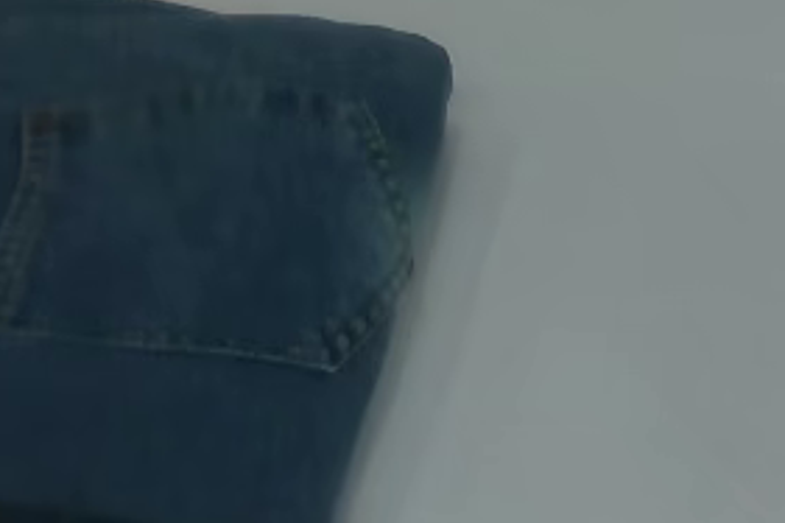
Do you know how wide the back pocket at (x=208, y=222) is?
12.2 centimetres.
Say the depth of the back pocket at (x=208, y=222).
52.8 centimetres.
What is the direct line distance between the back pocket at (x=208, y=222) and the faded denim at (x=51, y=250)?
4.7 centimetres.
